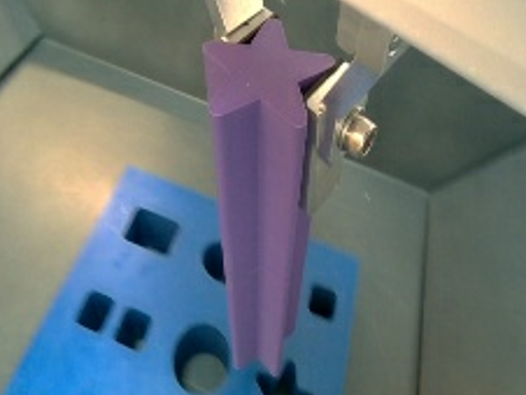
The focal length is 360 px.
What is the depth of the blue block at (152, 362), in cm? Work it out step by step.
Actual span: about 23.5 cm
Edge pixels: (32, 347), (343, 386)
Span in the image = sqrt((343 - 32)^2 + (386 - 347)^2) = 313 px
Depth = focal length * actual span / span in the image = 360 * 23.5 / 313 = 27.0 cm
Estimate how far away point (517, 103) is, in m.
0.07
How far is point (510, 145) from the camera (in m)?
0.38
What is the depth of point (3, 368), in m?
0.31
